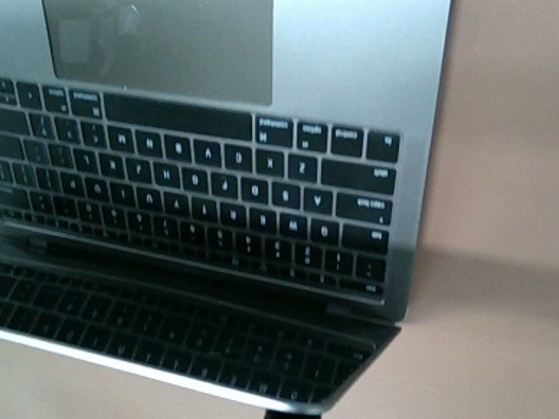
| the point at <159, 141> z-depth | 13.1 inches. |
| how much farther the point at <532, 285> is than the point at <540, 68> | 1.8 inches. |
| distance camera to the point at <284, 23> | 10.9 inches. |
